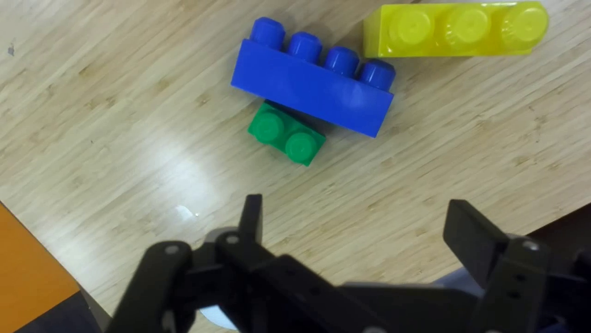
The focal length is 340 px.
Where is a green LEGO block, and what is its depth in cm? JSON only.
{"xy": [286, 132], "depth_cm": 28.4}
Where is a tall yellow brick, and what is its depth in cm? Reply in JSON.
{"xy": [461, 30], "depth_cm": 18.3}
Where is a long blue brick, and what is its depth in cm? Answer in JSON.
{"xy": [313, 88], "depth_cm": 26.5}
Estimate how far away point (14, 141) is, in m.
0.32
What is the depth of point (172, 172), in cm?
32.2
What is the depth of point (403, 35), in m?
0.19
